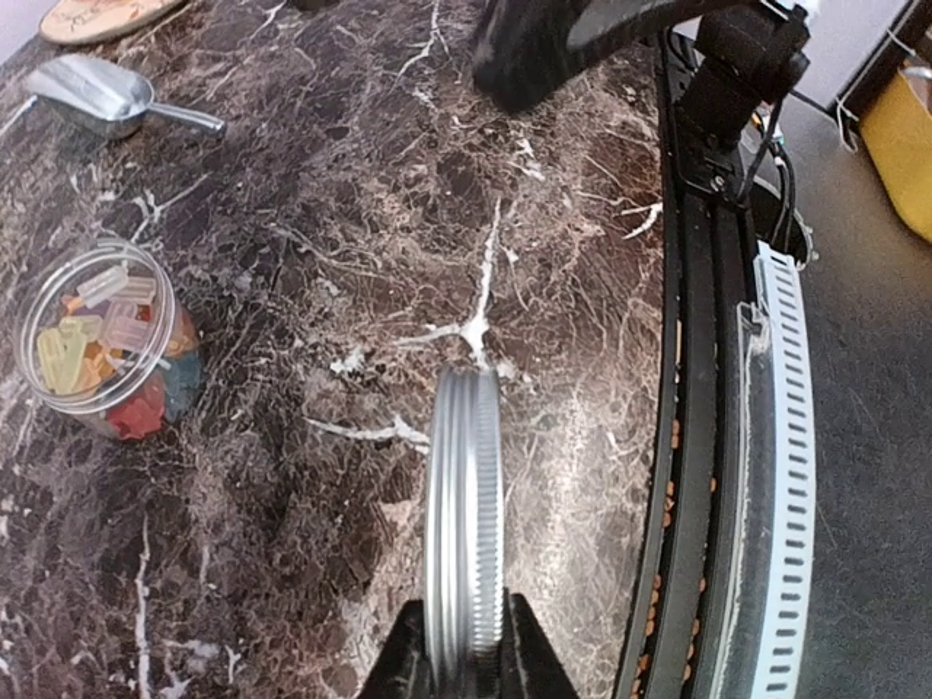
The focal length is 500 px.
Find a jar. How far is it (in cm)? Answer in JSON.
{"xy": [108, 353], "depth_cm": 18.7}
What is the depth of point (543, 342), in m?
0.27
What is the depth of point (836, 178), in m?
0.41
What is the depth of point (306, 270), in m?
0.27
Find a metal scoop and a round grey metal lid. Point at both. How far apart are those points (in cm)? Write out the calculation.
Metal scoop: pixel (95, 93), depth: about 26.0 cm
Round grey metal lid: pixel (463, 532), depth: about 7.6 cm
Difference in the image plane: about 33.4 cm
Depth difference = 26.0 - 7.6 = 18.4 cm
Distance = sqrt(difference in the image plane^2 + depth difference^2) = sqrt(33.4^2 + 18.4^2) = 38.1 cm
